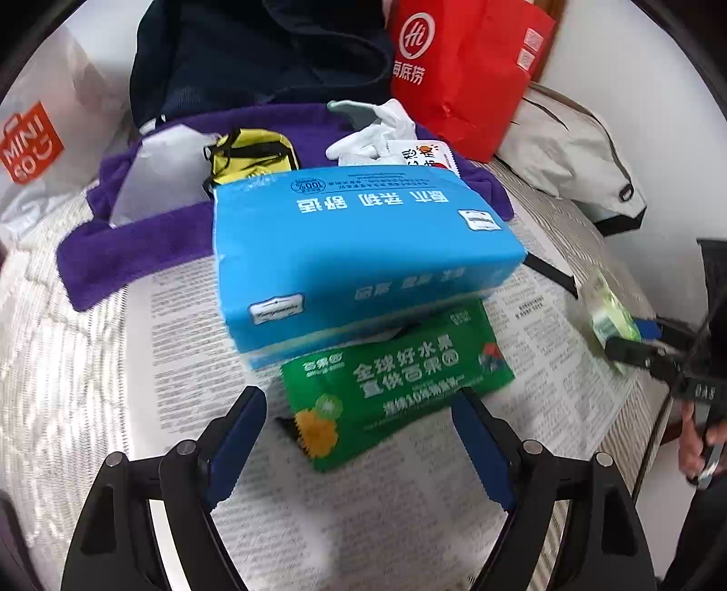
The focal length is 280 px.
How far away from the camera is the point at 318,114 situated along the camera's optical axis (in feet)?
0.90

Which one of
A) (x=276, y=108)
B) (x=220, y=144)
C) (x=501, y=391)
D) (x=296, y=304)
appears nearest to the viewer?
(x=296, y=304)

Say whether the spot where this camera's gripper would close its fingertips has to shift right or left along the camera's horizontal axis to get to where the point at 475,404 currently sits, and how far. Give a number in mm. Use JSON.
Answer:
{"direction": "right", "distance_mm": 43}

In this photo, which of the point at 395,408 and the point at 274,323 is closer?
the point at 274,323

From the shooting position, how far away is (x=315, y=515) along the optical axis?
9.8 cm

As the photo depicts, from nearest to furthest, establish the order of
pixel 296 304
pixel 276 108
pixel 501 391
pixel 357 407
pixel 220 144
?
pixel 296 304 → pixel 357 407 → pixel 501 391 → pixel 220 144 → pixel 276 108

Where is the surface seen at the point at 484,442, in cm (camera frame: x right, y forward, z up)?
(4.1, 7.8, -4.2)

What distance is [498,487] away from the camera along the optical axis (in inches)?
2.49

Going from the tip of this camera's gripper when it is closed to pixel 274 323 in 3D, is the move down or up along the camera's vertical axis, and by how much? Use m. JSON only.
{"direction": "up", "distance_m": 0.032}

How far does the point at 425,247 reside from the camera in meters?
0.11

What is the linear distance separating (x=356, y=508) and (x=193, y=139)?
29.5cm

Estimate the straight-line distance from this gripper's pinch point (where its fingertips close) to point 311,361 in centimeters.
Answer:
2.6

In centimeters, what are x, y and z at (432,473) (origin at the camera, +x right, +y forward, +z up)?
(3.5, 11.5, -7.6)

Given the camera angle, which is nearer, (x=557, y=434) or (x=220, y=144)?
(x=557, y=434)

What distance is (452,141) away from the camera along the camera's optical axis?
294 millimetres

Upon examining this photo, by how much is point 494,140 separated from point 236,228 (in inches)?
14.86

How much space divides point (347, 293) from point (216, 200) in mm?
82

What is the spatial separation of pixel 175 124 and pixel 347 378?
0.33 meters

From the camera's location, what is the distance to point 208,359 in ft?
0.43

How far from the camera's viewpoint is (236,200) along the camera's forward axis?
0.11 metres

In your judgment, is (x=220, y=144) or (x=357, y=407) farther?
(x=220, y=144)

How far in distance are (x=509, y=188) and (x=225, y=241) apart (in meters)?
0.35

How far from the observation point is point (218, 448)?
69 millimetres

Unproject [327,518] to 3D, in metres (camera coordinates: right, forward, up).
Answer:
(-0.014, 0.098, -0.089)

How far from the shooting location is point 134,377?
11.5 centimetres

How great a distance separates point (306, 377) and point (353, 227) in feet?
0.23

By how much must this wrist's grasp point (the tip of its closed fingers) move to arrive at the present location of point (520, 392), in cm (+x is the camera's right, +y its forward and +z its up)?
(9.8, 1.4, -1.2)
